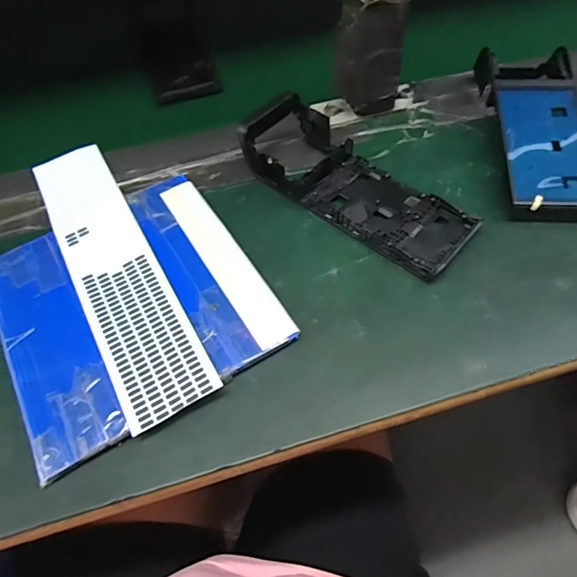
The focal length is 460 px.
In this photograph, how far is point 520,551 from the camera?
0.886m

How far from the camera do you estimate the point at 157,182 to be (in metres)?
0.440

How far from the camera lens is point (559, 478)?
3.007 ft

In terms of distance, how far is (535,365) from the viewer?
326 mm

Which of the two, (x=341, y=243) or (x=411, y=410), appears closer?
(x=411, y=410)

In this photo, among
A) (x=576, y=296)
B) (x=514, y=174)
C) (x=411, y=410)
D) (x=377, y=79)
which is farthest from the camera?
(x=377, y=79)

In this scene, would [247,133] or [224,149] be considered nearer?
[247,133]

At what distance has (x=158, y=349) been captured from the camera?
33.5 centimetres

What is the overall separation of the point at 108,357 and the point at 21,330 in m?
0.079

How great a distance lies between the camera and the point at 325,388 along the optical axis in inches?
12.85

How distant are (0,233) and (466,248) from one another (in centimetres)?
40.9

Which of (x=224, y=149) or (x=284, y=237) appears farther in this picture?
(x=224, y=149)

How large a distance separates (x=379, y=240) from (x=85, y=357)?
24.4 centimetres

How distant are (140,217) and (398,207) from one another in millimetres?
227

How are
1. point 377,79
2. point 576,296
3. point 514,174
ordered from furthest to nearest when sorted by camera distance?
point 377,79, point 514,174, point 576,296

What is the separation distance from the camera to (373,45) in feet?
1.378

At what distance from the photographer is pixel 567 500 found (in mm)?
921

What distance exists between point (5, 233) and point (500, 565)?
995mm

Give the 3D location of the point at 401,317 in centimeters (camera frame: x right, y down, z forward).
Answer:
(8.6, 2.2, 35.2)

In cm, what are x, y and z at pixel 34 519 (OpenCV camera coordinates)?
(-15.6, 14.2, 28.4)

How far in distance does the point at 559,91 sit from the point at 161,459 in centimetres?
47.7

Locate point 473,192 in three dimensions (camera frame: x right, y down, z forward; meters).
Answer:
(0.168, -0.087, 0.418)

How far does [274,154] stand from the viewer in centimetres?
46.9
